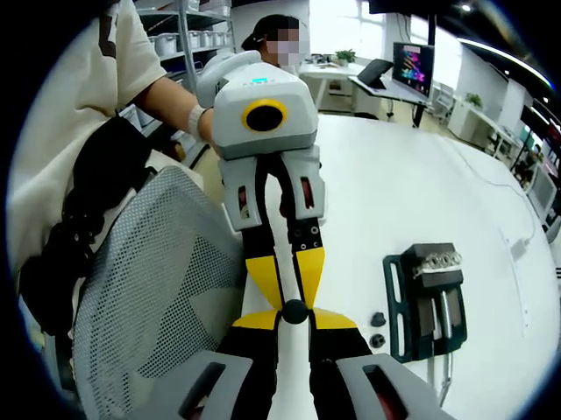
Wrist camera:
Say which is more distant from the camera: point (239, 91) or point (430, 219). point (430, 219)
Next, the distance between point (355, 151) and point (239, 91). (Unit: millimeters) 374 mm
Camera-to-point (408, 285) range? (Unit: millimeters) 197 mm
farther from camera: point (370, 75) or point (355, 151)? point (370, 75)
